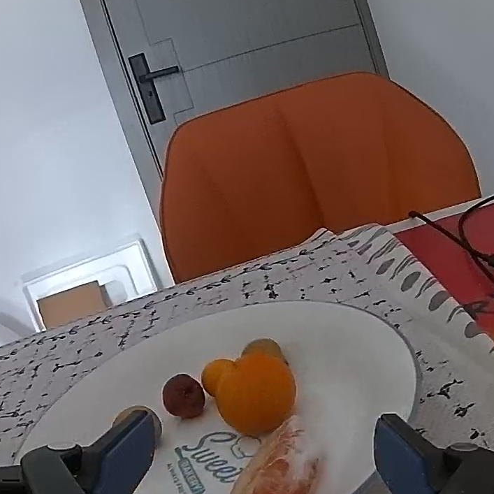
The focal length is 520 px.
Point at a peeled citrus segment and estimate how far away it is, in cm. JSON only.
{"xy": [275, 485], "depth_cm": 19.6}
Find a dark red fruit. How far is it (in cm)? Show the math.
Pixel: (182, 395)
Opposite edges: (183, 373), (183, 419)
Size in pixels = 419 - 373 = 46 px
Physical size ~ 2.6 cm
Depth = focal length * physical size / size in pixels = 520 * 2.6 / 46 = 29.4 cm
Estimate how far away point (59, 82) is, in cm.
151.3
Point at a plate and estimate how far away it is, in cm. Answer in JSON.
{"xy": [359, 353], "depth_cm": 26.3}
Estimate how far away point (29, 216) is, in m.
1.65
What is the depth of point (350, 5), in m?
1.51
